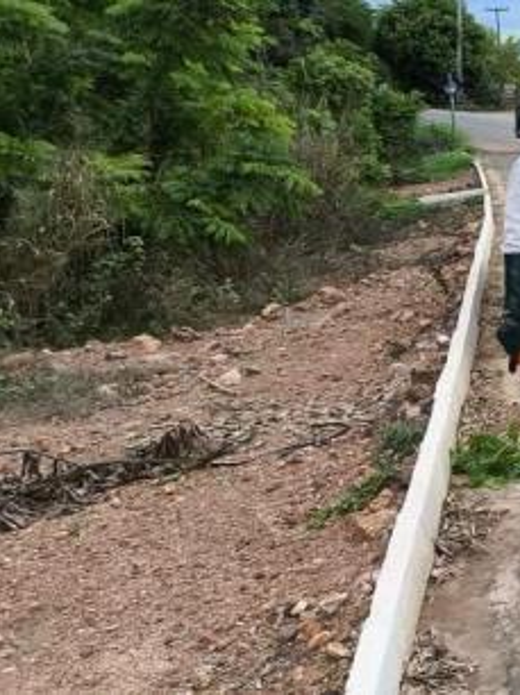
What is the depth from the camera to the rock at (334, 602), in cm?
491.0
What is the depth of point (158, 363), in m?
9.68
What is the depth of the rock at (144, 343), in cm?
1044.5
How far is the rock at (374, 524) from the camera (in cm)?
565.2
